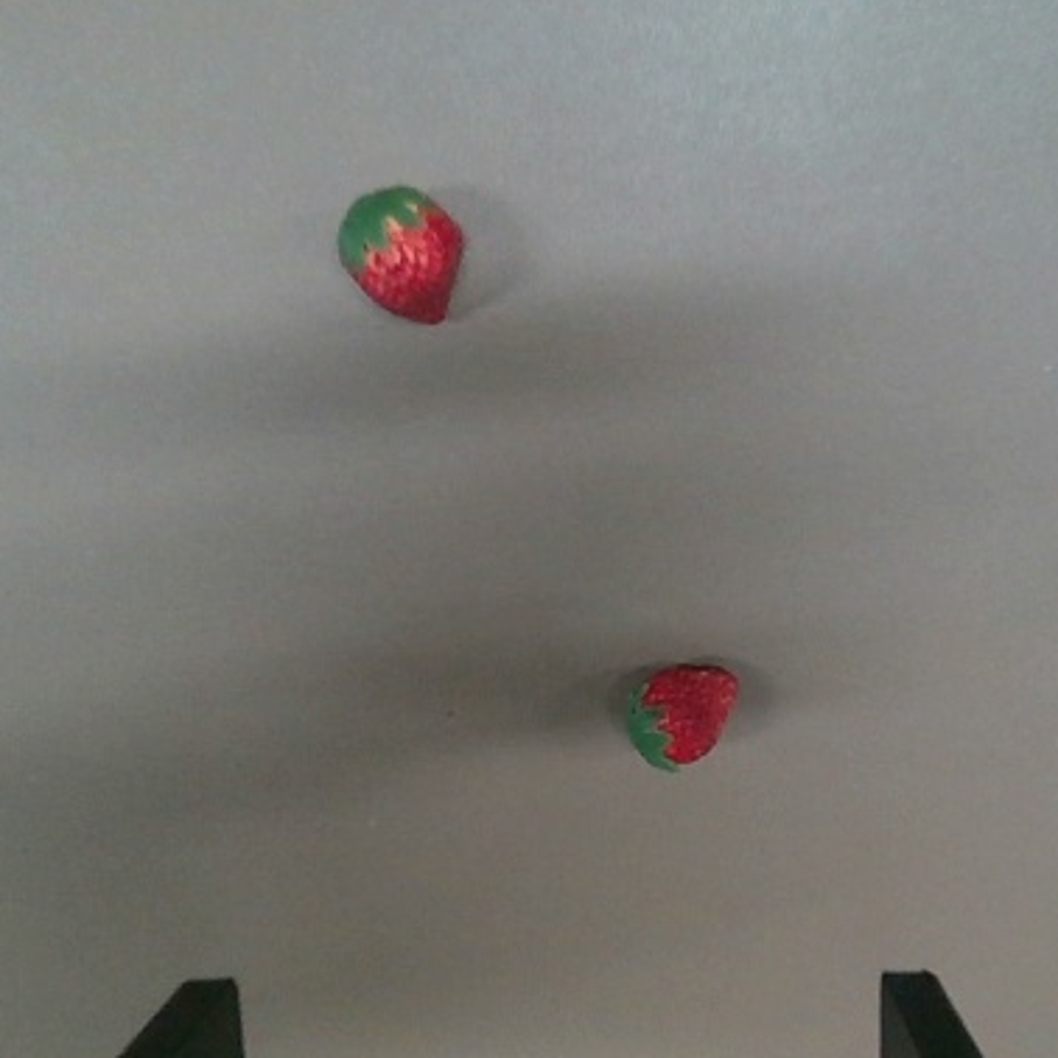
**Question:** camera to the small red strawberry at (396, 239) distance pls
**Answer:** 28.3 cm.

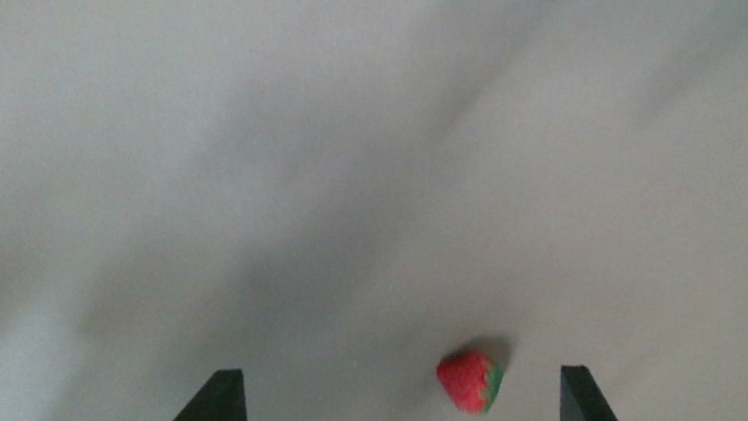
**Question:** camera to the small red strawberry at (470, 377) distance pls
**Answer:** 29.3 cm.

